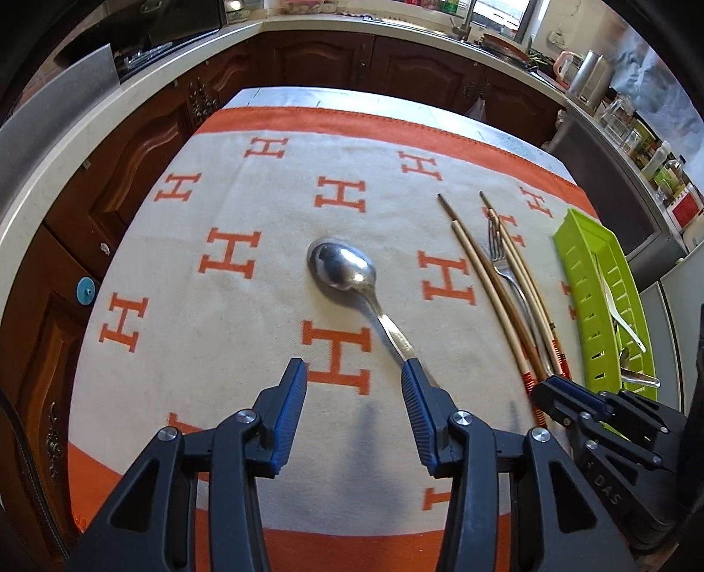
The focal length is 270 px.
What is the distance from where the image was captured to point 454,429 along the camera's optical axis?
0.074m

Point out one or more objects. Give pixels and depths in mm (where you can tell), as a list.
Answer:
- white cloth (220, 330): 169 mm
- steel spoon (343, 266): 190 mm
- kettle (589, 79)

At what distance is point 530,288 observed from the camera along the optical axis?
212mm

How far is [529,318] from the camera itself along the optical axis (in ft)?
0.670

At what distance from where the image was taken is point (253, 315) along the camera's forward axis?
178mm

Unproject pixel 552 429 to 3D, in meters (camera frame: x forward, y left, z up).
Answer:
(0.161, -0.170, -0.110)

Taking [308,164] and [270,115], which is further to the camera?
[270,115]

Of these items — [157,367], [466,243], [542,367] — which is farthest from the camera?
[466,243]

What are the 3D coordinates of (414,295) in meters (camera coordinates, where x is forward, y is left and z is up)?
(0.200, -0.048, 0.003)

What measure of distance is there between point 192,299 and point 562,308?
0.338 meters

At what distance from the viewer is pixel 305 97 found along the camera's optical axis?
1.118 feet

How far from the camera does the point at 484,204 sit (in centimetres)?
26.2

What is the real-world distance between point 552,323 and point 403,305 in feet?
0.488

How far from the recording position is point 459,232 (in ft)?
0.758

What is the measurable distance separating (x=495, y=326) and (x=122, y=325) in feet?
0.989

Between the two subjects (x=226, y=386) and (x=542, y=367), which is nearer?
(x=226, y=386)

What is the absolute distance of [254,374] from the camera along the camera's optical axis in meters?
0.161

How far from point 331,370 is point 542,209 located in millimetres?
337
